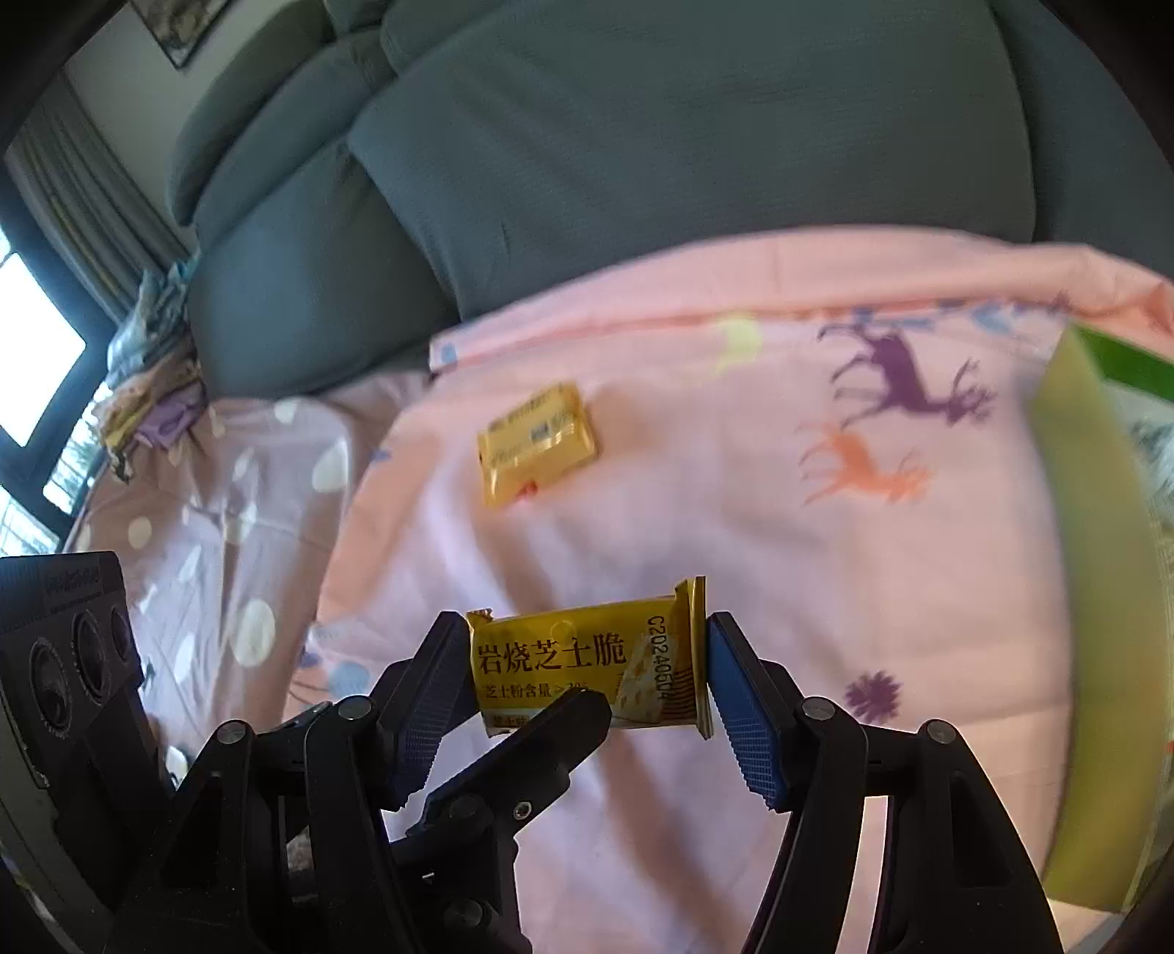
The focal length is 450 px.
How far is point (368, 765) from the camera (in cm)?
6.7
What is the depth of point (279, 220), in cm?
41.7
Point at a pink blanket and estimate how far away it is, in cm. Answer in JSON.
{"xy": [805, 409], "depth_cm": 24.8}
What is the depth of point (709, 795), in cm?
15.9
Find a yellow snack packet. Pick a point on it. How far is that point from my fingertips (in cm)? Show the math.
Where the fingertips would meet: at (587, 627), depth ≈ 12.9 cm
Yellow snack packet: at (527, 448), depth ≈ 28.9 cm
Ahead = object depth − fingertip depth = 28.9 − 12.9 = 16.0 cm
Right of the fingertips ≈ -3.7 cm
Down from the fingertips ≈ -7.1 cm
Distance = √(ahead² + right² + down²) = √(16.0² + (-3.7)² + (-7.1)²) = 17.9 cm
